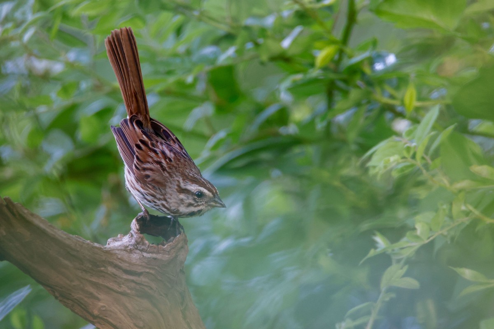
<question>What distance is the bird from the camera at? Report lengths in inches. Answer in JSON.</question>
<answer>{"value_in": 15.0}</answer>
